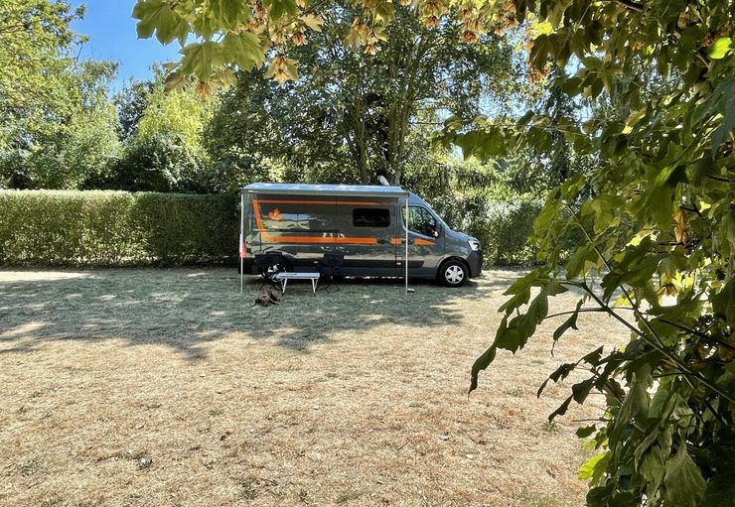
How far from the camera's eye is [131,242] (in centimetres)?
1397

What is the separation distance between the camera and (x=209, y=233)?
1432 centimetres

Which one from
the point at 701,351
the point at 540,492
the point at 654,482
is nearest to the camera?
the point at 654,482

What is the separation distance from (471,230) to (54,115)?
1608cm

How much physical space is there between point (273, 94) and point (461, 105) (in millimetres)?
5197

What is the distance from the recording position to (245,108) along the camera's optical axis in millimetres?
13320

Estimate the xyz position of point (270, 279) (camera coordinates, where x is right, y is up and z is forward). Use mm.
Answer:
(-2056, -548, 10297)

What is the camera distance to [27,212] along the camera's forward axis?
13477 mm

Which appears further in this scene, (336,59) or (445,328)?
(336,59)

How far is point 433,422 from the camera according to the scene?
11.7 feet

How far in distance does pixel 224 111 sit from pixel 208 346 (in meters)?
10.2

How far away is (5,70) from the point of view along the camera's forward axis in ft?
47.6

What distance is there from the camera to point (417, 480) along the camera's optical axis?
2.76 meters

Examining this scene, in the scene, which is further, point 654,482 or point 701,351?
point 701,351

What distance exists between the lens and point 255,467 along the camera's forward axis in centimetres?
289

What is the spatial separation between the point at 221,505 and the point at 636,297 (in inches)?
91.9

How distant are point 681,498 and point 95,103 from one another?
39994mm

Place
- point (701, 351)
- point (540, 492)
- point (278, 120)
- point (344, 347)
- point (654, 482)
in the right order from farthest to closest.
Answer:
point (278, 120), point (344, 347), point (540, 492), point (701, 351), point (654, 482)

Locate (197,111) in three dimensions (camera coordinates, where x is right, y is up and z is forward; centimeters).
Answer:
(-1096, 914, 3120)

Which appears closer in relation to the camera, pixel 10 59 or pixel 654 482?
pixel 654 482

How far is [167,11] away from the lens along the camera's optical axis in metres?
1.21

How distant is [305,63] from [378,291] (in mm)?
6176

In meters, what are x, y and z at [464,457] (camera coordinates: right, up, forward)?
(0.61, -1.28, 3.04)
